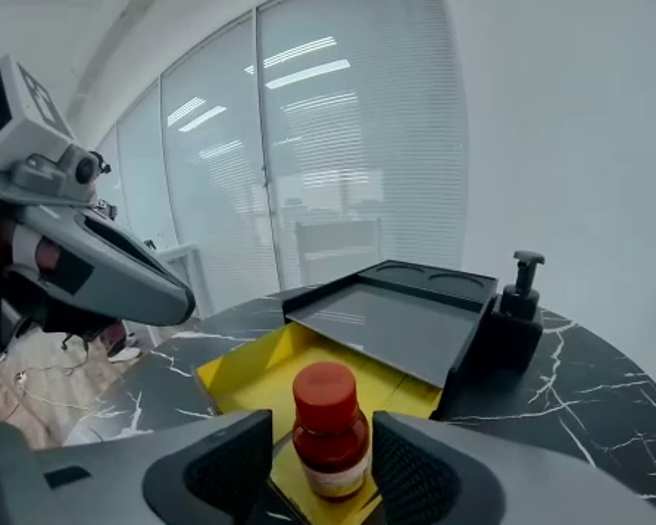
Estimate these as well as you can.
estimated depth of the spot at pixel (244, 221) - 149.9 cm
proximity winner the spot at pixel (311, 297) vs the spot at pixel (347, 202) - The spot at pixel (311, 297)
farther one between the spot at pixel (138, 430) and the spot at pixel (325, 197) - The spot at pixel (325, 197)
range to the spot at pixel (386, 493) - 5.7 cm
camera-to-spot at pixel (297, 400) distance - 8.5 cm
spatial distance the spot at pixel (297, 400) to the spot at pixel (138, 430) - 22.7 cm
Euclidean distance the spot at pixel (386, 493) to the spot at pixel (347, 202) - 122.5 cm
